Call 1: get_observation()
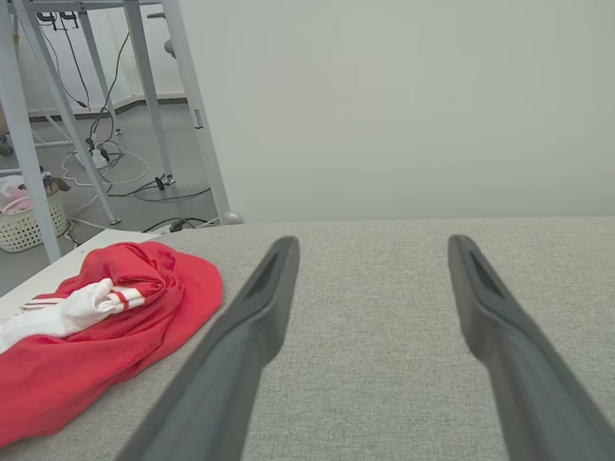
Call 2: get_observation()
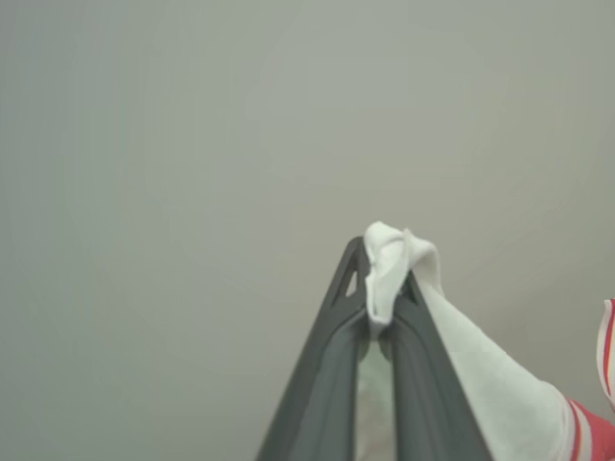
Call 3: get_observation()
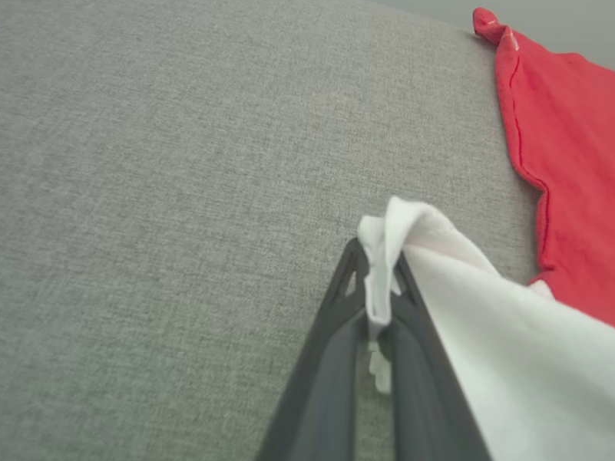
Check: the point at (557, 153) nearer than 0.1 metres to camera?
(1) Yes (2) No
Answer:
2
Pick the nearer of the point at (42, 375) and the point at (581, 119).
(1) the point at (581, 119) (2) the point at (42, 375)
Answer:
2
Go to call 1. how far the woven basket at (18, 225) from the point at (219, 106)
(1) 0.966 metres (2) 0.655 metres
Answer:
1
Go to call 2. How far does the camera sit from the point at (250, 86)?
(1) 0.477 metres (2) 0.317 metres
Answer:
2
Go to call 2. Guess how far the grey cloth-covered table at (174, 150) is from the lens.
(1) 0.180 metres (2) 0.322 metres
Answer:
2
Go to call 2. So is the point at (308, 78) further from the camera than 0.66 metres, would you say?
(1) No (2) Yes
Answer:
1
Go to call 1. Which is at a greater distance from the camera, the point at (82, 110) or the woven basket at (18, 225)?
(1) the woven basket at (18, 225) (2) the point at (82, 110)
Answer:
2
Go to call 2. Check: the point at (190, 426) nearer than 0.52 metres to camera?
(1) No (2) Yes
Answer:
2
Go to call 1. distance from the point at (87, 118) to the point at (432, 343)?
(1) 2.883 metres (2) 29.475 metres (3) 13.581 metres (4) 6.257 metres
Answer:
1
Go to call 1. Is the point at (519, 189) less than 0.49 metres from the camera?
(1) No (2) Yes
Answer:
1
